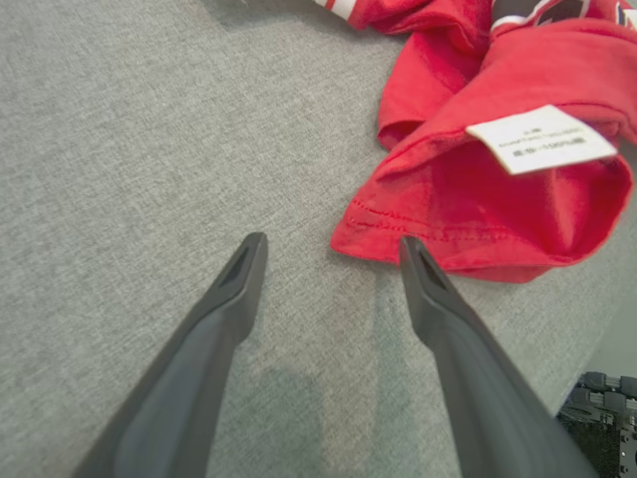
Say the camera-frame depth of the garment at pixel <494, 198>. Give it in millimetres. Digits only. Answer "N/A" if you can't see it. 120
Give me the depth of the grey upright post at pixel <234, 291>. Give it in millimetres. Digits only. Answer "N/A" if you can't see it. N/A
